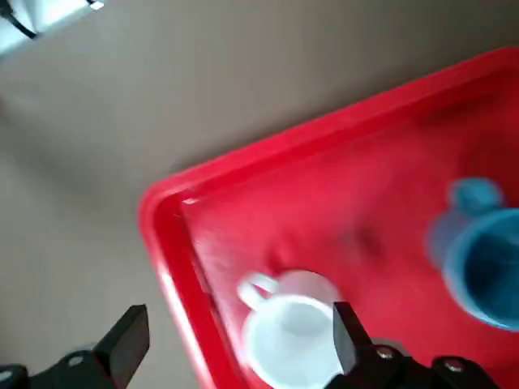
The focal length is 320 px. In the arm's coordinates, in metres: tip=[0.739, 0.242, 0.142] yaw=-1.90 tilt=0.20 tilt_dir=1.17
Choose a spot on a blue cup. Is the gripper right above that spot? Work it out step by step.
Blue cup: at (473, 232)
Where the gripper would land: (281, 241)
Gap right in the image: about 0.129 m
Gap up in the image: about 0.027 m
Image right, in the arm's axes = (cos(yaw), sin(yaw)) = (cos(-1.90), sin(-1.90)) = (-0.323, -0.946)
Image up, in the arm's axes = (-sin(yaw), cos(yaw)) = (0.946, -0.323)
Move = gap right * image right + gap up * image up = 0.129 * (-0.323, -0.946) + 0.027 * (0.946, -0.323) = (-0.016, -0.131) m
Target = tip + move = (0.739, 0.242) + (-0.016, -0.131) = (0.723, 0.111) m
Length of the move = sqrt((-0.016)^2 + (-0.131)^2) = 0.132 m
Lined up (within 0.02 m)? 0.132 >= 0.02, so no
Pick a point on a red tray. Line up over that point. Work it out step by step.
Red tray: at (337, 196)
Where the gripper would land: (281, 241)
Gap right in the image: about 0.049 m
Gap up in the image: about 0.042 m
Image right, in the arm's axes = (cos(yaw), sin(yaw)) = (cos(-1.90), sin(-1.90)) = (-0.323, -0.946)
Image up, in the arm's axes = (-sin(yaw), cos(yaw)) = (0.946, -0.323)
Move = gap right * image right + gap up * image up = 0.049 * (-0.323, -0.946) + 0.042 * (0.946, -0.323) = (0.024, -0.060) m
Target = tip + move = (0.739, 0.242) + (0.024, -0.060) = (0.763, 0.182) m
Length of the move = sqrt(0.024^2 + (-0.060)^2) = 0.065 m
Lined up before the move (within 0.02 m)? 0.065 >= 0.02, so no
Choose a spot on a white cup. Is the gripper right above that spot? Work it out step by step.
White cup: at (289, 346)
Where the gripper would land: (281, 241)
Gap right in the image: about 0.011 m
Gap up in the image: about -0.084 m
Image right, in the arm's axes = (cos(yaw), sin(yaw)) = (cos(-1.90), sin(-1.90)) = (-0.323, -0.946)
Image up, in the arm's axes = (-sin(yaw), cos(yaw)) = (0.946, -0.323)
Move = gap right * image right + gap up * image up = 0.011 * (-0.323, -0.946) + (-0.084) * (0.946, -0.323) = (-0.083, 0.017) m
Target = tip + move = (0.739, 0.242) + (-0.083, 0.017) = (0.656, 0.259) m
Length of the move = sqrt((-0.083)^2 + 0.017^2) = 0.085 m
Lined up (within 0.02 m)? 0.085 >= 0.02, so no
